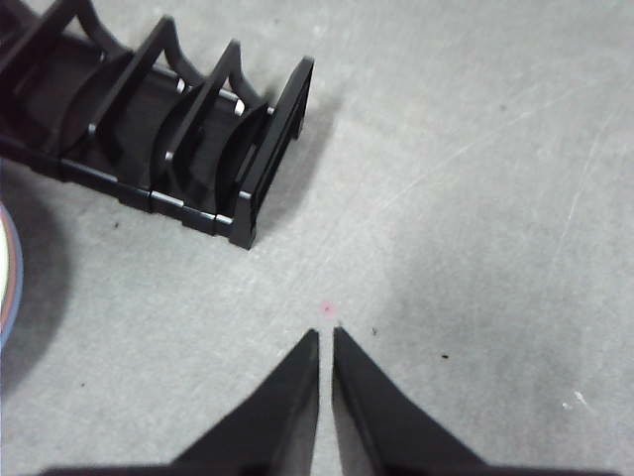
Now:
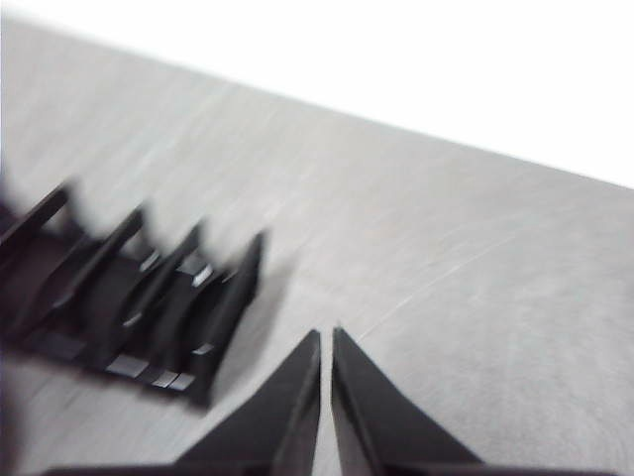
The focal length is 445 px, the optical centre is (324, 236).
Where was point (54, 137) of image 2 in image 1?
out of view
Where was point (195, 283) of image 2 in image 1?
[237, 110]
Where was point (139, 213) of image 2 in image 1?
[171, 21]
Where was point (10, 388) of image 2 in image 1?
[54, 206]
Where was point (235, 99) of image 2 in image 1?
out of view
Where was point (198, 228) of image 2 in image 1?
[240, 45]
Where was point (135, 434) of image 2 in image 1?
[181, 261]
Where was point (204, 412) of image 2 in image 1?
[247, 247]
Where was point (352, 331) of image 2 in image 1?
[402, 178]
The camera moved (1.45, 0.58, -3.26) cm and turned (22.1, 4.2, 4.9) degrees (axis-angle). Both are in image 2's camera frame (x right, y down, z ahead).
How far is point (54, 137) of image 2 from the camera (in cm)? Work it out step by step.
Match in image 1: out of view, so can't triangulate
Depth by eye ≈ 52.4 cm
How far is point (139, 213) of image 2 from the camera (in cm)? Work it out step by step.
Match in image 1: (171, 21)
Lens distortion: small
With the camera's turn undone = (171, 21) rotated by (-22.1, -4.2, -4.9) degrees = (140, 218)
Shift in y = 218 - 213 = 5 px, too small to triangulate
Depth by eye ≈ 35.2 cm
